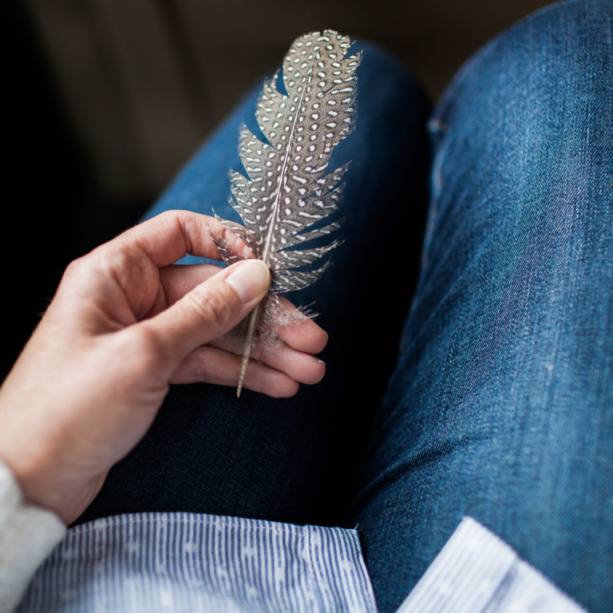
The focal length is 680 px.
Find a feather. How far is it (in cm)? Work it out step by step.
Pixel: (295, 168)
Edge pixels: (238, 394), (327, 30)
Size in pixels = √((327 - 238)² + (394 - 30)²) = 375 px
Real size ≈ 15.5 cm
Depth = focal length × real size / size in pixels = 680 × 15.5 / 375 = 28.1 cm
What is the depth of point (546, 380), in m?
0.251
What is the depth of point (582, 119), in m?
0.297
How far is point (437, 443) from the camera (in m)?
0.272
